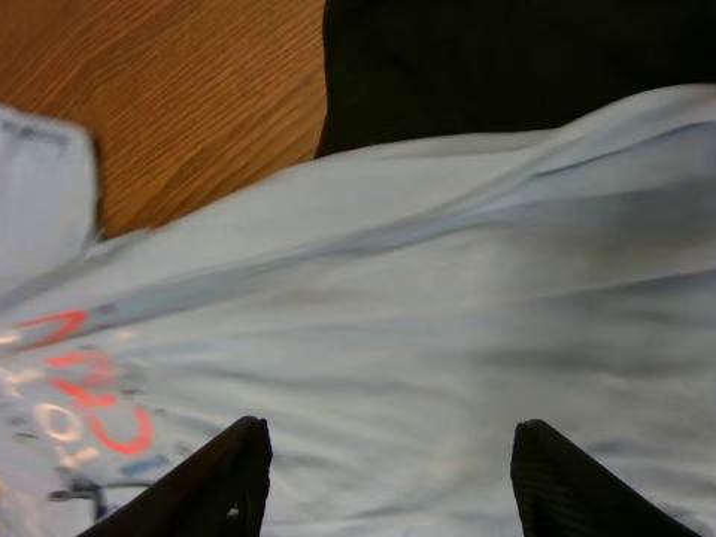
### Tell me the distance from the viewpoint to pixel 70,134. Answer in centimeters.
37.9 cm

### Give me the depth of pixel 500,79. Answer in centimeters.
26.9 cm

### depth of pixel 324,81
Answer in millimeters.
304 mm

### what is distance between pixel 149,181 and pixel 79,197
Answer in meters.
0.069 m

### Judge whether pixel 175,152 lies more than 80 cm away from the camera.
no

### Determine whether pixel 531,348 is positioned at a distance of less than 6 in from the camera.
no

